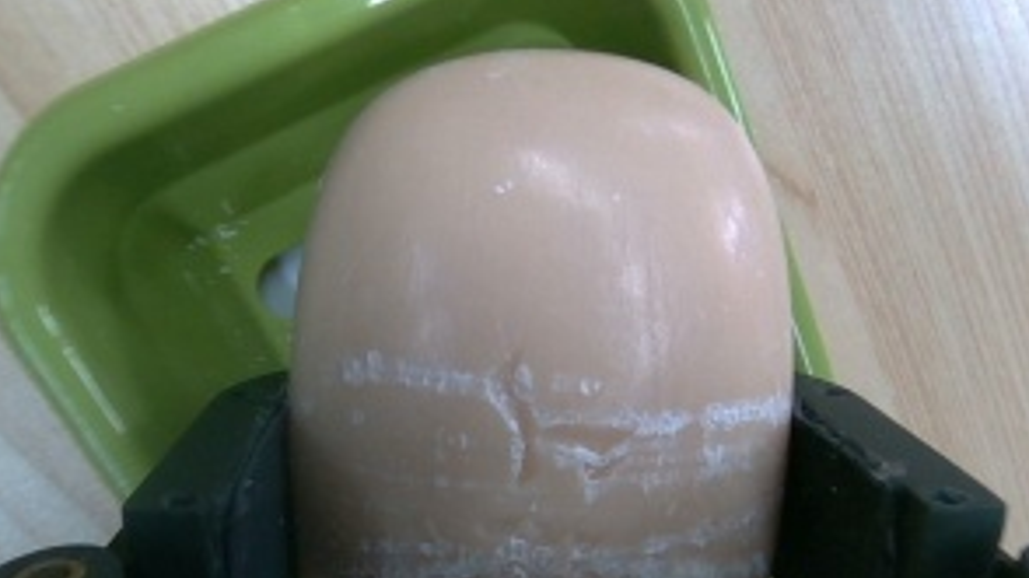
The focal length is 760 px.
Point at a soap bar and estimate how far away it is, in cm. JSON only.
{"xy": [540, 418], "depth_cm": 7.1}
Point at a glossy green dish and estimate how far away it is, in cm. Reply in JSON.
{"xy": [96, 208], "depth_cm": 9.2}
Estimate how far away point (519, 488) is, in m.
0.073
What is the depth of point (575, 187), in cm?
7.0
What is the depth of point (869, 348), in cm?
15.0
